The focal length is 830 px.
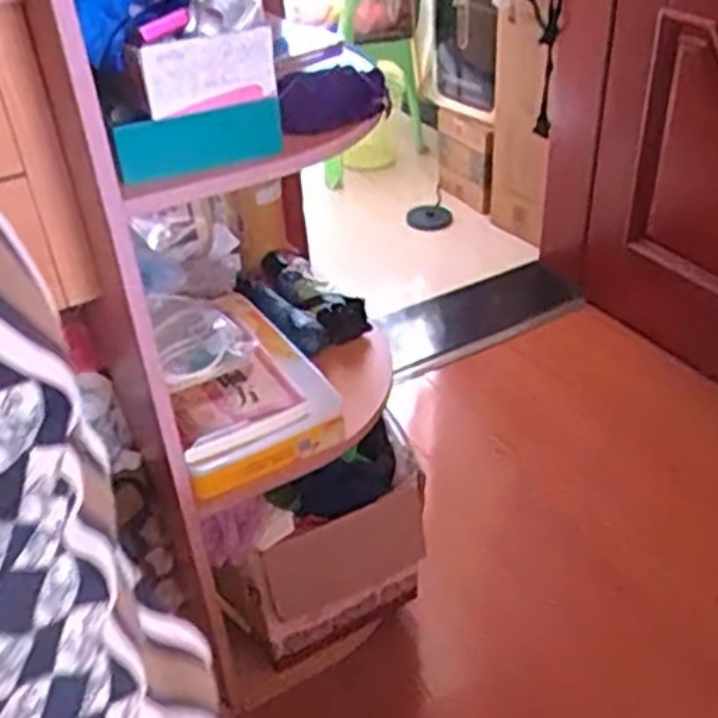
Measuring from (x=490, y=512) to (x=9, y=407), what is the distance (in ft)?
5.66

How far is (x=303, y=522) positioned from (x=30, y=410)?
1.02 metres

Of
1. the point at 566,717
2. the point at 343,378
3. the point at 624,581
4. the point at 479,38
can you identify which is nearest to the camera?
the point at 343,378

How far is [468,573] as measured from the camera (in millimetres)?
1763

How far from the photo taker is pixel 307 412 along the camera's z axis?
1087mm

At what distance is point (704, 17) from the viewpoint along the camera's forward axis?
1.47 m

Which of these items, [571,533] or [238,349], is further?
[571,533]

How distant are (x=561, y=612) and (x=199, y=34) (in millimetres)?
1351

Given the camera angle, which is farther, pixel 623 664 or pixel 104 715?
pixel 623 664

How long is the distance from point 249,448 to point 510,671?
2.815ft

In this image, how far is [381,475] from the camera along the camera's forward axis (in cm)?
125.4

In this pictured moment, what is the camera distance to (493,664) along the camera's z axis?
1.63m

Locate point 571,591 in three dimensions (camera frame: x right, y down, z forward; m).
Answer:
(0.440, 0.480, 1.715)

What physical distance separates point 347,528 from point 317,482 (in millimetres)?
97

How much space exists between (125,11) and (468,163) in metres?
2.09

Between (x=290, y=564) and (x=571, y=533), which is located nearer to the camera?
(x=290, y=564)

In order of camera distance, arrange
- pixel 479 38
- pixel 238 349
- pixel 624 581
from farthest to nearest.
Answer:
pixel 479 38 → pixel 624 581 → pixel 238 349

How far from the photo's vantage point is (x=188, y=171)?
2.882 ft

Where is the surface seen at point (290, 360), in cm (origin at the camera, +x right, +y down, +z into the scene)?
(-9.4, 0.2, 115.0)

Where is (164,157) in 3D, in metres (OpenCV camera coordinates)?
(-0.202, -0.209, 0.867)

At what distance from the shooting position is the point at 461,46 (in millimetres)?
2668

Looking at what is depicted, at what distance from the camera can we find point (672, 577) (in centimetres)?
164.8

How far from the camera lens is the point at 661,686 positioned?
4.831 ft
